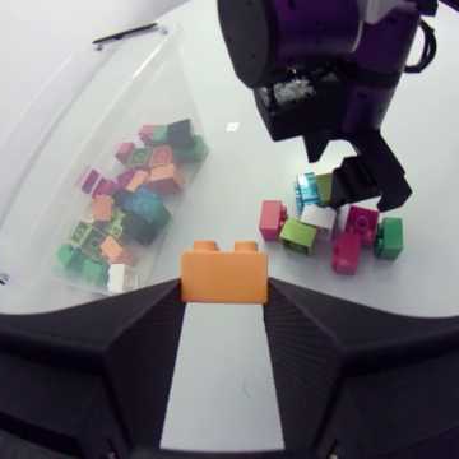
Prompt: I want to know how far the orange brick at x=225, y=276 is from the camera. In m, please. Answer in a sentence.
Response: In camera coordinates, the orange brick at x=225, y=276 has a depth of 0.098 metres.

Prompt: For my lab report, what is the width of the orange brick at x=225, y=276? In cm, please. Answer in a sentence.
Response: The width across the orange brick at x=225, y=276 works out to 1.7 centimetres.

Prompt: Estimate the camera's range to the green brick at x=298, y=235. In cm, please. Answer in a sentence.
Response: The green brick at x=298, y=235 is at a depth of 26.0 centimetres.

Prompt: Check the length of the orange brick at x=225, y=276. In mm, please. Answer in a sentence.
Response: Lengthwise, the orange brick at x=225, y=276 comes in at around 30 millimetres.

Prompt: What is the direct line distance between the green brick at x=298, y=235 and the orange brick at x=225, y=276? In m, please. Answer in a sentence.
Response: From the green brick at x=298, y=235 to the orange brick at x=225, y=276 it is 0.176 metres.

